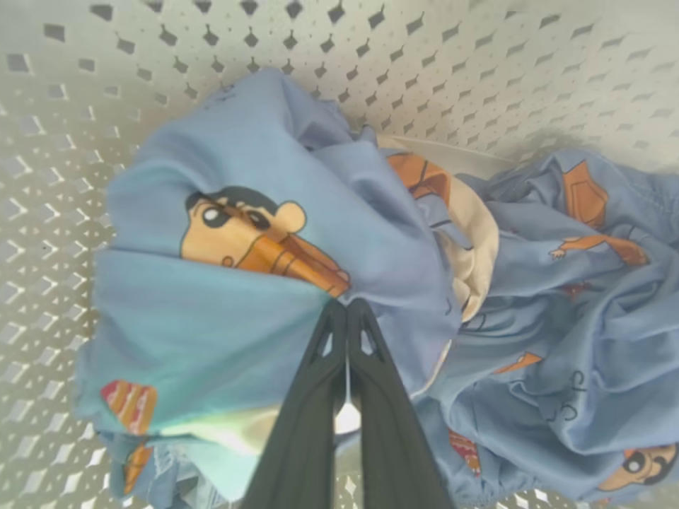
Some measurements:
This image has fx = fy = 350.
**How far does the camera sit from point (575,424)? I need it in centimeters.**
Approximately 12.8 cm.

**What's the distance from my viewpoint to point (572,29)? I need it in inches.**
Approximately 3.7 in.

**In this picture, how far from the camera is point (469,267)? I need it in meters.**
Approximately 0.141 m.

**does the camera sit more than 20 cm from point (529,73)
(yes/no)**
No.

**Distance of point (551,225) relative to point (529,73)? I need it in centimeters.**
Approximately 6.6 cm.

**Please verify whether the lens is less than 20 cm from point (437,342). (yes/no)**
Yes.

